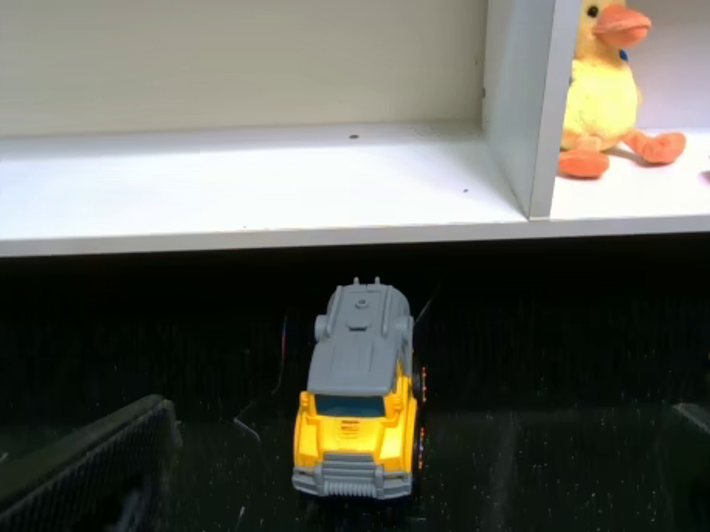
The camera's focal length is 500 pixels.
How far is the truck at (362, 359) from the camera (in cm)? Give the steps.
Real size: about 10.9 cm
Edge pixels: (355, 497), (366, 284)
Size in the image = sqrt((366 - 355)^2 + (497 - 284)^2) = 213 px
Distance = focal length * real size / size in the image = 500 * 10.9 / 213 = 25.6 cm
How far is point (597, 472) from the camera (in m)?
0.261
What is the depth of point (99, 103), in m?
0.446
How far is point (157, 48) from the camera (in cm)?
42.2
